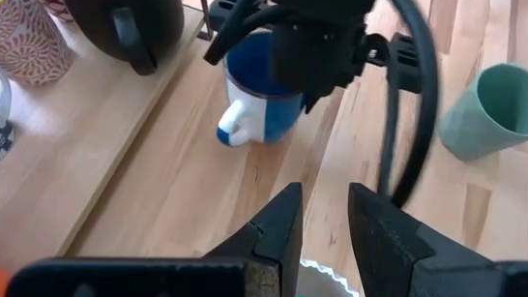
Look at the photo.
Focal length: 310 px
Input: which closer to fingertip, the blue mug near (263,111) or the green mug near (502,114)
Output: The blue mug.
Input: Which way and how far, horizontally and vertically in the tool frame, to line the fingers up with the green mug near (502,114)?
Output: 23.8 cm right, 4.3 cm down.
